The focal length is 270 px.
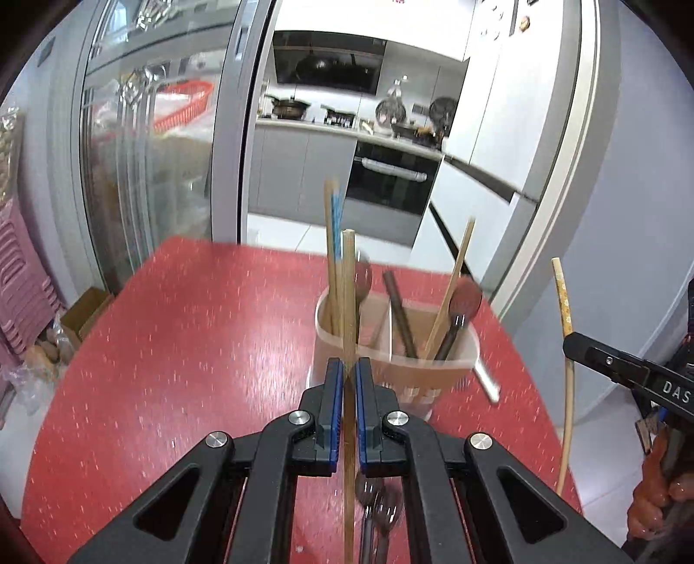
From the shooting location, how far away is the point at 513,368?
1.275 feet

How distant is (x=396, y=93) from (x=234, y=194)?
1.984 metres

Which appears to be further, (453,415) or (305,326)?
(305,326)

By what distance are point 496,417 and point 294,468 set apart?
34.6 cm

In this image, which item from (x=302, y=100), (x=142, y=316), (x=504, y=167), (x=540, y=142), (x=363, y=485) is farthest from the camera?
(x=302, y=100)

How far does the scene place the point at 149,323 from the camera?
31.5 cm

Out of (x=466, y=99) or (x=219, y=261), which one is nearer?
(x=219, y=261)

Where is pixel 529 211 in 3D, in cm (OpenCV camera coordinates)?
(37.5, -17.7, 44.6)

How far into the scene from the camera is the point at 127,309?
0.322 meters

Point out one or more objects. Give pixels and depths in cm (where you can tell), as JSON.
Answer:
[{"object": "red speckled bench", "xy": [195, 347], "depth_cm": 30.9}, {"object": "divided utensil holder", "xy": [391, 378]}, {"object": "plain bamboo chopstick", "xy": [348, 295], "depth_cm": 11.5}, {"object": "dark-handled spoon", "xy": [464, 300]}, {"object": "blue band", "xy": [336, 221]}]

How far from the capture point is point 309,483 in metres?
0.208

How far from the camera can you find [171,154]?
48.2 centimetres

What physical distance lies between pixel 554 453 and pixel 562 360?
28.3 cm

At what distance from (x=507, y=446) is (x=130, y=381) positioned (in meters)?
0.485

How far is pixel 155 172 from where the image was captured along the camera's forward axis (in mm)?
489

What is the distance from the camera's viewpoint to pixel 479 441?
63 millimetres

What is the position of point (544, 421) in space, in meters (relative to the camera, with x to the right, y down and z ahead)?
(0.300, 0.193, 0.299)

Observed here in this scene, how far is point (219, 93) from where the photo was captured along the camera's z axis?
1.120ft
